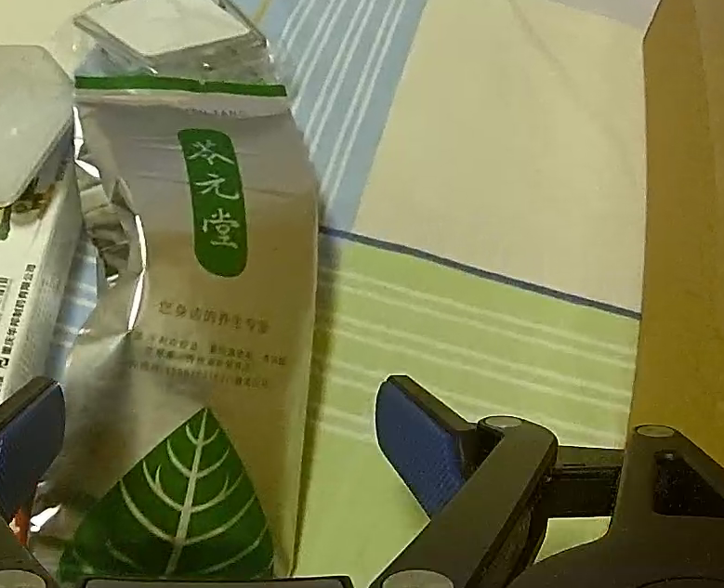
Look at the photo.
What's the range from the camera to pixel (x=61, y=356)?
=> 9.2 inches
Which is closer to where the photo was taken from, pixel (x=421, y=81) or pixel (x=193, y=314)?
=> pixel (x=193, y=314)
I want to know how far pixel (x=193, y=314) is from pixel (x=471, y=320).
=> 4.4 inches
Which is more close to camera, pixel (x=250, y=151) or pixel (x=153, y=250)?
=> pixel (x=153, y=250)
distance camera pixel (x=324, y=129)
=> 11.4 inches
